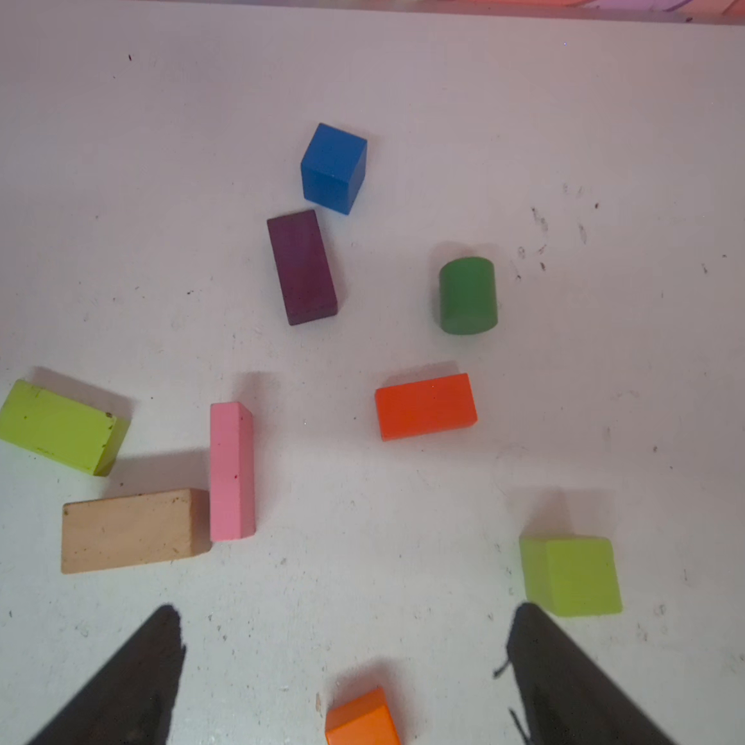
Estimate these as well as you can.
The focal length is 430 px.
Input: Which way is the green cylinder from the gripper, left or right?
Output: For alignment with the green cylinder, the direction of travel is right.
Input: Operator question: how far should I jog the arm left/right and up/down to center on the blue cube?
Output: The horizontal and vertical correction to target the blue cube is 8 mm left and 81 mm up.
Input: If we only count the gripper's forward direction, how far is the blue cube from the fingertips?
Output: The gripper's remaining advance to be level with the blue cube is 208 mm.
